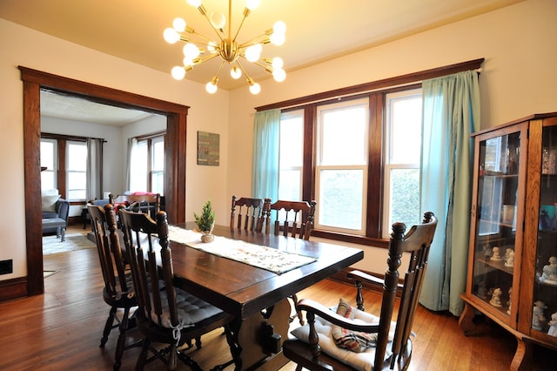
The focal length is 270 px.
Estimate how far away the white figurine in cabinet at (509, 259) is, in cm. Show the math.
Opposite edges: (510, 248), (508, 267)
Actual span ≈ 13.4 cm
Span in pixels = √((510 - 508)² + (267 - 248)²) = 19 px
Distance from the camera = focal length · actual span / span in pixels = 270 · 13.4 / 19 = 190.4 cm
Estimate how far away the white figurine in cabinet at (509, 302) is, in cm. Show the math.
Opposite edges: (510, 286), (508, 314)
Actual span ≈ 19.3 cm
Span in pixels = √((510 - 508)² + (314 - 286)²) = 28 px
Distance from the camera = focal length · actual span / span in pixels = 270 · 19.3 / 28 = 186.1 cm
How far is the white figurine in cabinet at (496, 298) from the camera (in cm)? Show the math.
Opposite edges: (497, 287), (497, 307)
Actual span ≈ 14.2 cm
Span in pixels = 307 - 287 = 20 px
Distance from the camera = focal length · actual span / span in pixels = 270 · 14.2 / 20 = 191.7 cm
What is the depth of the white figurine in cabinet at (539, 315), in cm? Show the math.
Opposite edges: (540, 300), (538, 330)
Actual span ≈ 18.8 cm
Span in pixels = √((540 - 538)² + (330 - 300)²) = 30 px
Distance from the camera = focal length · actual span / span in pixels = 270 · 18.8 / 30 = 169.2 cm
